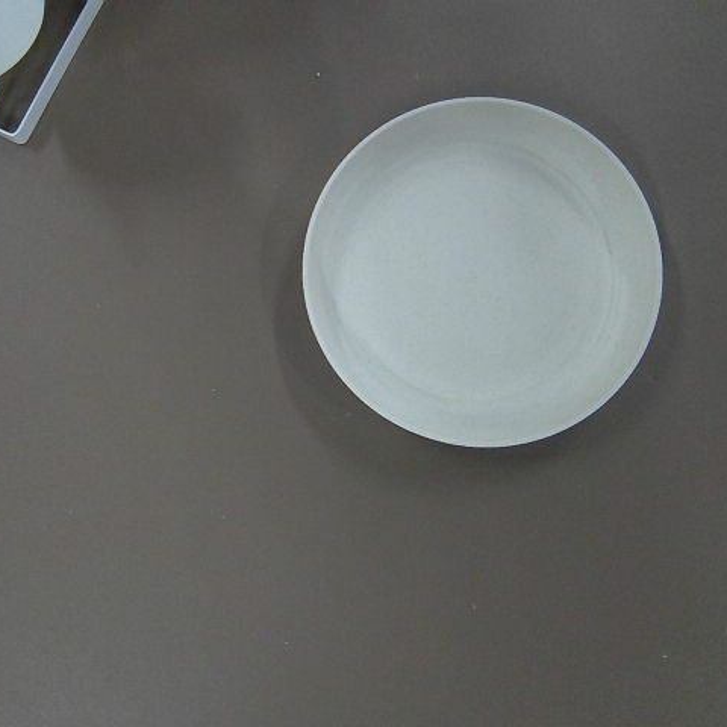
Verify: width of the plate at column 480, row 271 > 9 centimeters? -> yes
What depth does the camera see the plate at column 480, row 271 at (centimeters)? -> About 41.9 centimeters.
